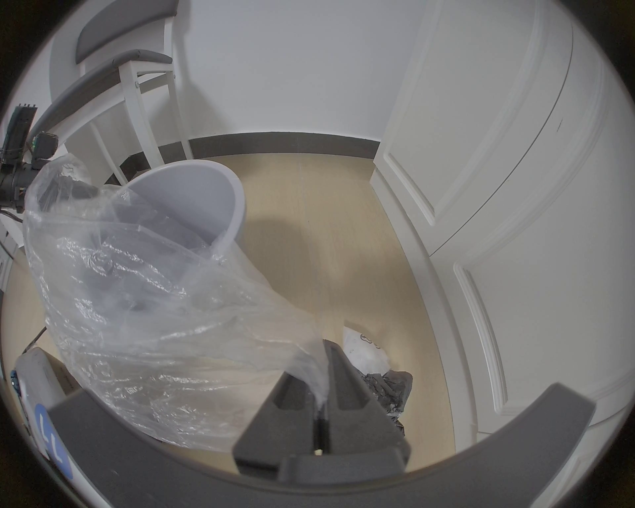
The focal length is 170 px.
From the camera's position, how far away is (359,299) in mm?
369

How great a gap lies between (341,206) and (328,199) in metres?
0.046

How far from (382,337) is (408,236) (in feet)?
0.884

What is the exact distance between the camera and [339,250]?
43.3 centimetres

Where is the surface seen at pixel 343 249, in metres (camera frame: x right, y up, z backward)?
(0.069, 0.014, -0.436)

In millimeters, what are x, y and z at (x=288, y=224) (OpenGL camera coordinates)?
(-78, 84, -458)

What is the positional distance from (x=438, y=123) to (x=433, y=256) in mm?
292

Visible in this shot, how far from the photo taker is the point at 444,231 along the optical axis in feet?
0.981

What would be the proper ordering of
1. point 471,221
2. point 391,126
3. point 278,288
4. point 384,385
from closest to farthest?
point 384,385, point 471,221, point 278,288, point 391,126

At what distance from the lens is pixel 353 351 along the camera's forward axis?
0.260 metres

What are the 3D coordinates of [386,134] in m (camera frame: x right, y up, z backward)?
(0.218, 0.379, -0.446)

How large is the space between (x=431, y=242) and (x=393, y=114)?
393 mm

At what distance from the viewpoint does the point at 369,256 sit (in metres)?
0.436

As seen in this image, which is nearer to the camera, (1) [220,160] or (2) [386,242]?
(2) [386,242]

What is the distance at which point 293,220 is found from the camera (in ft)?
1.531

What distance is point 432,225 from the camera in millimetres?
332

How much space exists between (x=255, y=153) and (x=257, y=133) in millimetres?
91

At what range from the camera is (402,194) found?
1.389 feet

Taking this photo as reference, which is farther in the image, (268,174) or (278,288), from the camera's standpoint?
(268,174)

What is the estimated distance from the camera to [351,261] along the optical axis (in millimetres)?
421

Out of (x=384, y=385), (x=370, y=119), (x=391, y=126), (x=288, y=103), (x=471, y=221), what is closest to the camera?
(x=384, y=385)

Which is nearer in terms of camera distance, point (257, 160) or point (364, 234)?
point (364, 234)

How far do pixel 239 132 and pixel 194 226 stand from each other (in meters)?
0.540
